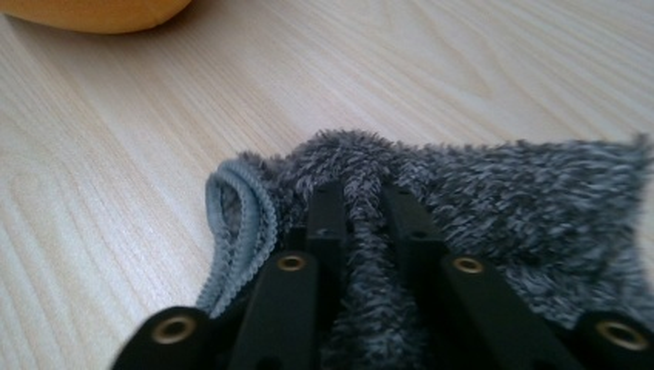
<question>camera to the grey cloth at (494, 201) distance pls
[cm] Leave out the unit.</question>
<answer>9.3</answer>
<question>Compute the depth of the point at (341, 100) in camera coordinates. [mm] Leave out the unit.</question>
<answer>144</answer>
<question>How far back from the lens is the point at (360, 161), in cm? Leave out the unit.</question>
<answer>10.2</answer>
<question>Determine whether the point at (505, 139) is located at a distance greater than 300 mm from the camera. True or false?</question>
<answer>False</answer>
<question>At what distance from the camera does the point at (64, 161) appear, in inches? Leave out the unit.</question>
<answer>5.1</answer>
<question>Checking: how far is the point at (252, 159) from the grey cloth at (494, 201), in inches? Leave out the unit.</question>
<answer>2.8</answer>
